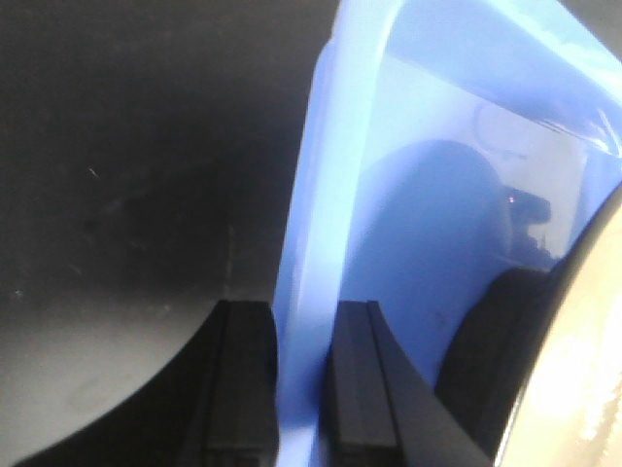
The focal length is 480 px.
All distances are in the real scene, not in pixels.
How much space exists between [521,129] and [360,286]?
0.290ft

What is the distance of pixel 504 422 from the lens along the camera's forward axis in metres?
0.111

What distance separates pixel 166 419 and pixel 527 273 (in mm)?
159

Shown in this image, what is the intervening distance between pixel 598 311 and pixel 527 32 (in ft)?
0.340

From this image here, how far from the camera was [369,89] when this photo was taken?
94 millimetres

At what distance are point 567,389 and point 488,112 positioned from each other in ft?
0.360

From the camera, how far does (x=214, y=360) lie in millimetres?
82

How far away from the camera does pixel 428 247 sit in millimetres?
172

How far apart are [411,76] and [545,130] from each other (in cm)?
7.5

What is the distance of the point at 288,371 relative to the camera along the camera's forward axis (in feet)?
0.299

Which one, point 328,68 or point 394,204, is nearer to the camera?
point 328,68

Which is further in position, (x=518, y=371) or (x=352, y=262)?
(x=352, y=262)

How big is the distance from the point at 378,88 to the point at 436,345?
95 mm

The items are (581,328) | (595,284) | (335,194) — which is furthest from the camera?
(581,328)

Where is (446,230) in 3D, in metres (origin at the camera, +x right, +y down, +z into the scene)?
(0.054, 0.006, 0.175)

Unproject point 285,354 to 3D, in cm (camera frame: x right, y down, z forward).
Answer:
(-0.3, 2.7, 9.2)

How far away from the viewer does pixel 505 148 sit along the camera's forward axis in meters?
0.183

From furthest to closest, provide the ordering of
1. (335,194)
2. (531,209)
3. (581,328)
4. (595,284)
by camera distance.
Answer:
(531,209) > (581,328) > (595,284) > (335,194)

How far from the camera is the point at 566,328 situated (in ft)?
0.496

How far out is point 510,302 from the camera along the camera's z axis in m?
0.167

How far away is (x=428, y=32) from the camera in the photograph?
0.124m

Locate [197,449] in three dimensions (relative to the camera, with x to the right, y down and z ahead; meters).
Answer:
(-0.013, 0.031, 0.063)

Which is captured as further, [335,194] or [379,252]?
[379,252]
